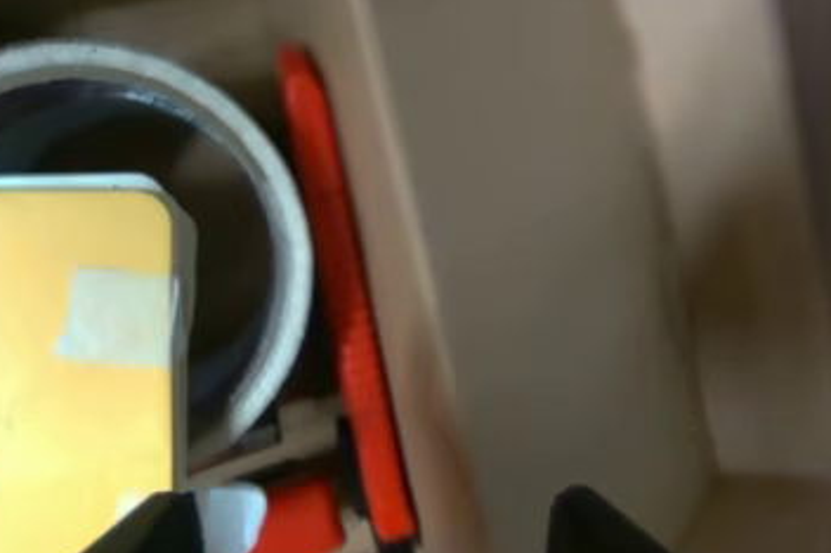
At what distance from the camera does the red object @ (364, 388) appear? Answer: Around 0.190 m.
